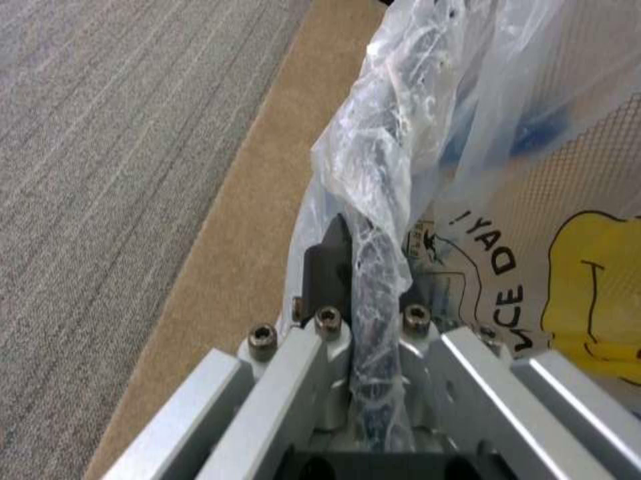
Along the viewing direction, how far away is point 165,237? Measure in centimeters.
The depth of point 165,237 is 54.0 centimeters.
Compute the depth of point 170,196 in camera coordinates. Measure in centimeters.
Point 170,196 sits 57.3 centimeters from the camera.
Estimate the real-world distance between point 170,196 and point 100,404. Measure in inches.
The segment joining point 170,196 and point 100,404 has a length of 10.5 inches.
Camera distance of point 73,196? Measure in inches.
The estimated depth of point 73,196 from the camera is 21.0 inches.
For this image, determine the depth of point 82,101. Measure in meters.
The depth of point 82,101 is 0.611 meters.
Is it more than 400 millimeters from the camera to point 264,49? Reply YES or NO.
YES
